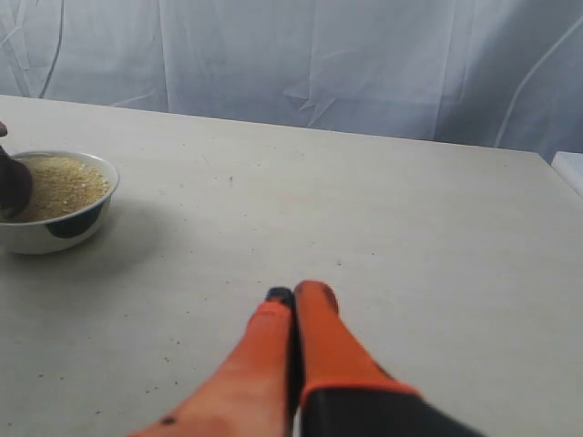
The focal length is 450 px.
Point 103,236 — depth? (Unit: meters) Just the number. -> 0.402
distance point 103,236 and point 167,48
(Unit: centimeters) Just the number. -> 40.0
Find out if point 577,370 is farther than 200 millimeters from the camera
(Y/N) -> Y
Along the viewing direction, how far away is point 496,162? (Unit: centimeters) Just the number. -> 63.6
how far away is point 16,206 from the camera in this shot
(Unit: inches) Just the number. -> 13.8
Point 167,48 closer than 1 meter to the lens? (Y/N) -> Y
